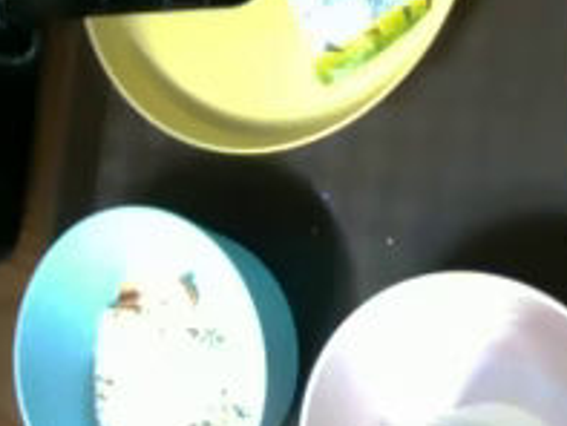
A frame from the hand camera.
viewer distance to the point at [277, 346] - 35.3 centimeters
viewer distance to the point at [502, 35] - 33.9 centimeters
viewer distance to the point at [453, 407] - 34.2 centimeters
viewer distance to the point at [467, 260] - 34.6 centimeters
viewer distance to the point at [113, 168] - 43.2 centimeters
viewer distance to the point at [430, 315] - 31.8 centimeters
